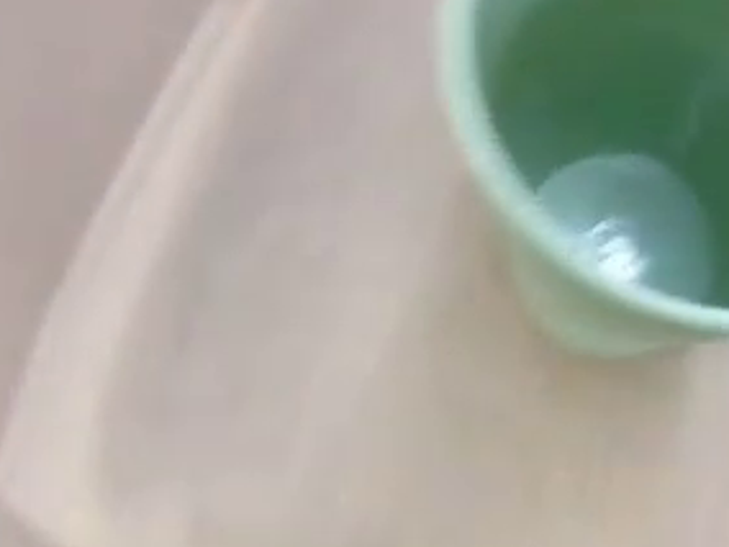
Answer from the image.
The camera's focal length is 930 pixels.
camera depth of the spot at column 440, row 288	288 millimeters.
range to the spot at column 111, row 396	289 millimeters.
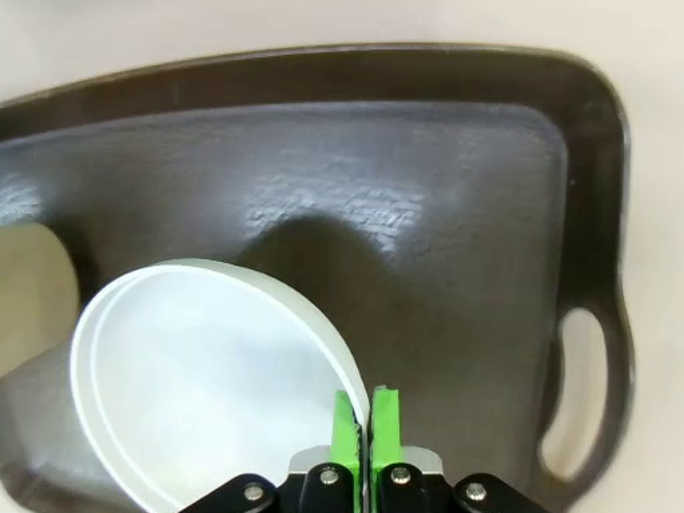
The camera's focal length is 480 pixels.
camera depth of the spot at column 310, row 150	205 millimeters.
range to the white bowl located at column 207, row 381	173 millimeters.
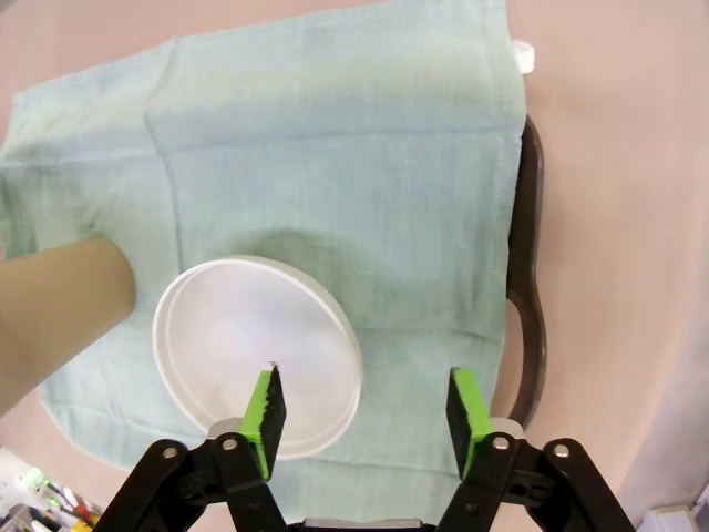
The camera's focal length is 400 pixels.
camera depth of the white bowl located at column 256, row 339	204 millimeters.
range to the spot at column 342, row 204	209 millimeters.
